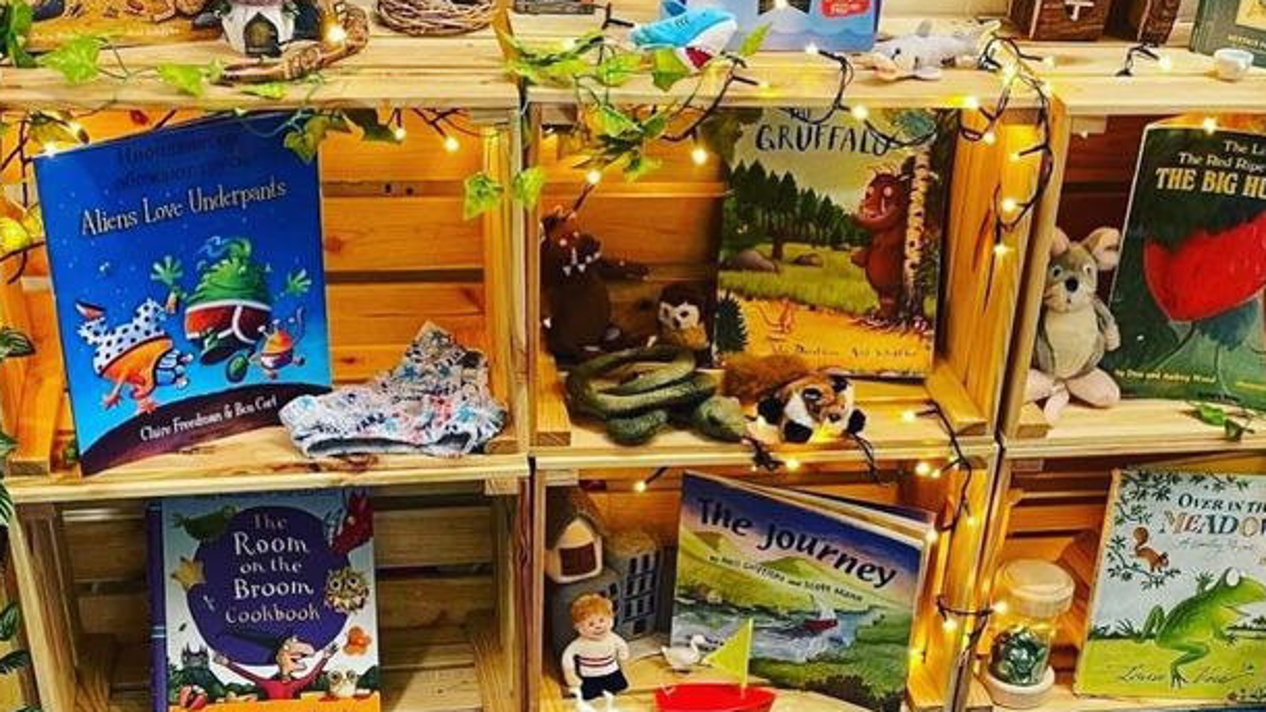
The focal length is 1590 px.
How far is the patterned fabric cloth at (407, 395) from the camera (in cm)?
192.0
